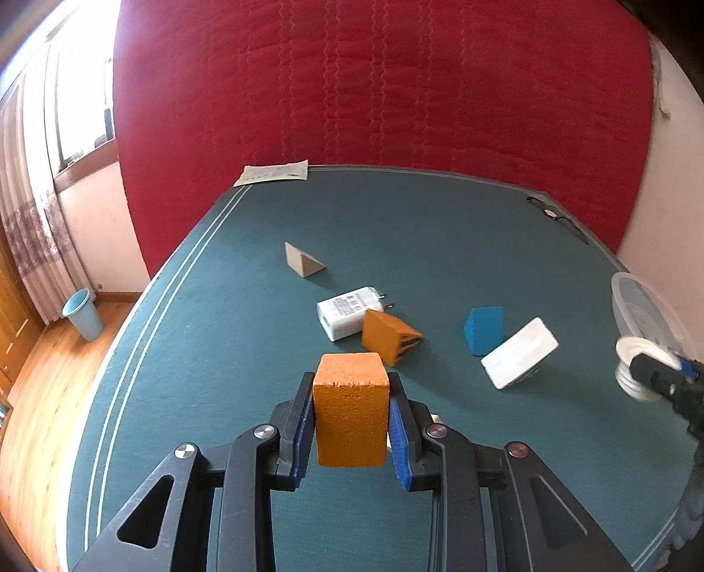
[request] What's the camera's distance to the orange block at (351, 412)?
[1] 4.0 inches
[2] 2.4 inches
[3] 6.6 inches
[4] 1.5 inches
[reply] [1]
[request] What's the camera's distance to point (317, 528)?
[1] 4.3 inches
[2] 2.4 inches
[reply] [1]
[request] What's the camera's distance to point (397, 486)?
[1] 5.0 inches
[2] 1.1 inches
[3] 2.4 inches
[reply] [1]
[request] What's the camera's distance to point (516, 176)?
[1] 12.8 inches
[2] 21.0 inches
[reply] [2]
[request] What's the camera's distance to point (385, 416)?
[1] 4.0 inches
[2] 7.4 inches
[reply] [1]
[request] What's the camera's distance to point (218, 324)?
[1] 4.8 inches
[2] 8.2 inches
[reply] [2]
